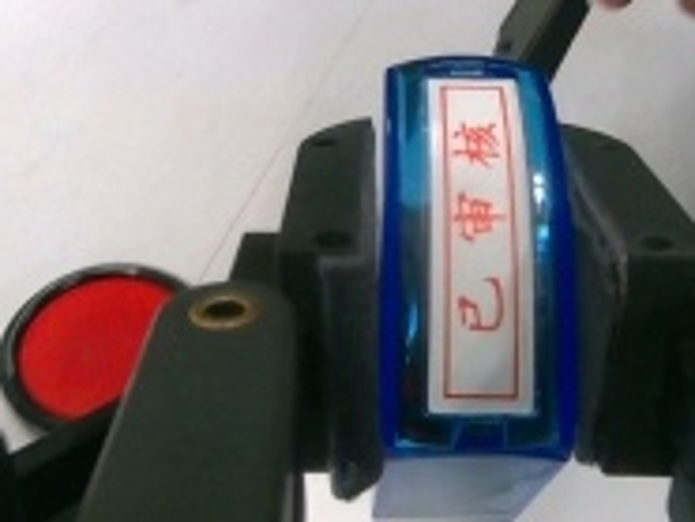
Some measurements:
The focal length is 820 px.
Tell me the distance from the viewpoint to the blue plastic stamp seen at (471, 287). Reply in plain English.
Depth: 0.093 m.
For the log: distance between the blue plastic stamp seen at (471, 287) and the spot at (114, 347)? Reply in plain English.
My estimate is 0.199 m.
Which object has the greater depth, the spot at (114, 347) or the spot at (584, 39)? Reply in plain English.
The spot at (584, 39), it's more distant.
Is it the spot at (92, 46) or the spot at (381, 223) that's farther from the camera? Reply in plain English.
The spot at (92, 46) is more distant.
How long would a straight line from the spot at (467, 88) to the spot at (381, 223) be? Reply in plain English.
Estimated: 0.022 m.
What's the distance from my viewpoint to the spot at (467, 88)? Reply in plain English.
It's about 0.103 m away.
